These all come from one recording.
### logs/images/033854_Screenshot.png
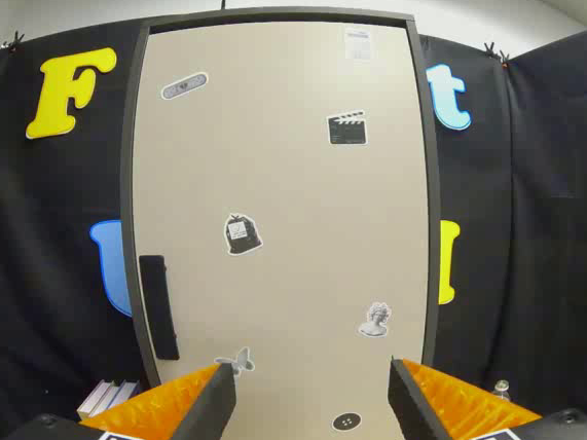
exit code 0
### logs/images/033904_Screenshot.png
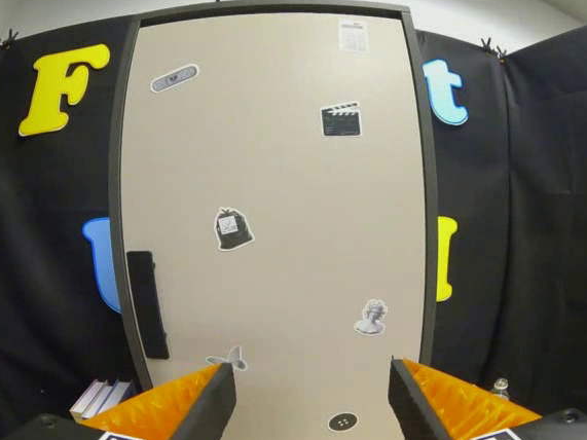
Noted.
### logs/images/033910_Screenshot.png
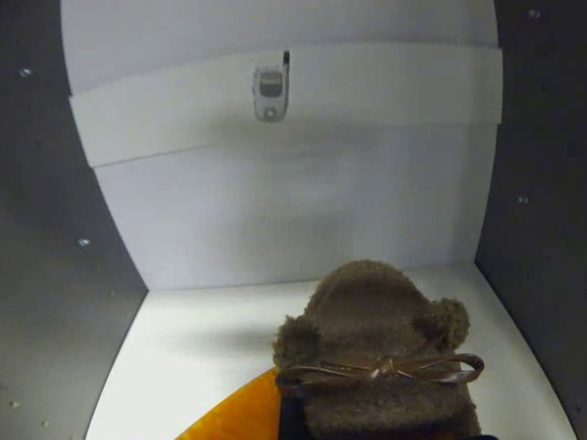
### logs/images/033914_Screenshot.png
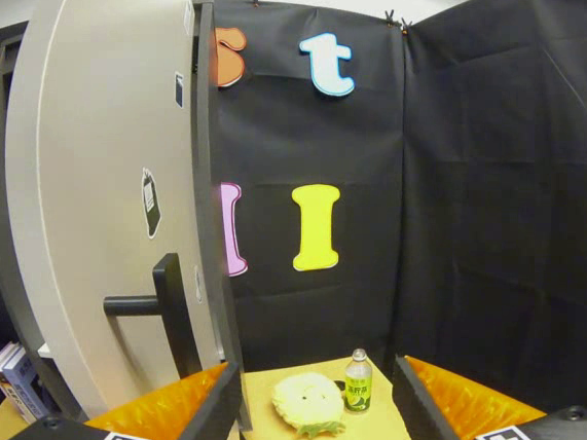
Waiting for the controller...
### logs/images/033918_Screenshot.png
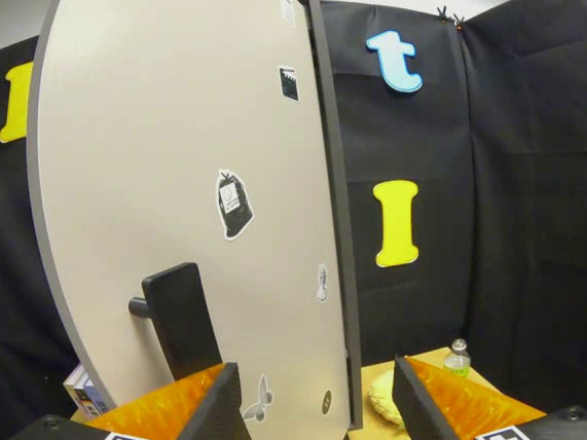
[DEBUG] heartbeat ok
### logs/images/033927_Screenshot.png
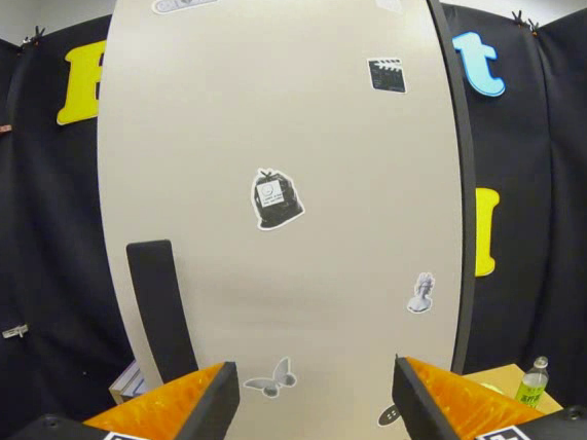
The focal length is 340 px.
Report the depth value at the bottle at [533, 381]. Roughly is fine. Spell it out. Forty-six centimetres
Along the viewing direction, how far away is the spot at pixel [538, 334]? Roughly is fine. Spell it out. Eighty-seven centimetres
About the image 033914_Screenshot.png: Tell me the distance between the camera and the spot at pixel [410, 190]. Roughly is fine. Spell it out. One hundred five centimetres
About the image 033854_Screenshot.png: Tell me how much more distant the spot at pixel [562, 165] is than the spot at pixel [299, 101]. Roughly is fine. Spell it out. Thirty-four centimetres
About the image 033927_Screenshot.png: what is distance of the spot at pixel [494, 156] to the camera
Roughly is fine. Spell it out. Eighty-three centimetres
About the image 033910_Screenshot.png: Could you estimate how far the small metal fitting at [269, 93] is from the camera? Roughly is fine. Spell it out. Twenty-three centimetres
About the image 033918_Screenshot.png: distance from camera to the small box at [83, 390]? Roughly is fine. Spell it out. Forty-eight centimetres
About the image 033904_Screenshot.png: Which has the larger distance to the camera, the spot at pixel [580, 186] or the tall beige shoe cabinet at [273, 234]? The spot at pixel [580, 186]
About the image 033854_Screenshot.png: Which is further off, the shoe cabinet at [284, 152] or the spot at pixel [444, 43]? The spot at pixel [444, 43]
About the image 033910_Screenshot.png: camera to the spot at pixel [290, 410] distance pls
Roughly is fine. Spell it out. Ten centimetres
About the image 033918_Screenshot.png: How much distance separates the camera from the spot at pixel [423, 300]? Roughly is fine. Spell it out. One hundred two centimetres
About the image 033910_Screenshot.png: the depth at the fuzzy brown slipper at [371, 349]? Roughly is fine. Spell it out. Twelve centimetres
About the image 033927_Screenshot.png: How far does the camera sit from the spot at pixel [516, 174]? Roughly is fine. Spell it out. Eighty-three centimetres
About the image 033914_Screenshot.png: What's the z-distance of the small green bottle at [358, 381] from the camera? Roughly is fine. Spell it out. Sixty-one centimetres
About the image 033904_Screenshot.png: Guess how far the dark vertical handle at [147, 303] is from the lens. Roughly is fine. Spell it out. Thirty-four centimetres
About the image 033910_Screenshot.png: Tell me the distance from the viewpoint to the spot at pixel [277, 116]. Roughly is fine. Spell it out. Twenty-four centimetres
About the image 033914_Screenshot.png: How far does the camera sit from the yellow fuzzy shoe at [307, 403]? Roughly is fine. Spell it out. Sixty-one centimetres
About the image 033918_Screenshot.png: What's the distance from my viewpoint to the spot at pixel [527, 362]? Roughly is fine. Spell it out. Eighty centimetres
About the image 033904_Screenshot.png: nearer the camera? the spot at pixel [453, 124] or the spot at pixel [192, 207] The spot at pixel [192, 207]
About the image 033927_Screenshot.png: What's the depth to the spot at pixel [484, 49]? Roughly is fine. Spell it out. Seventy-nine centimetres
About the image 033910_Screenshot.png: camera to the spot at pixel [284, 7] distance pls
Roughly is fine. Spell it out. Nineteen centimetres
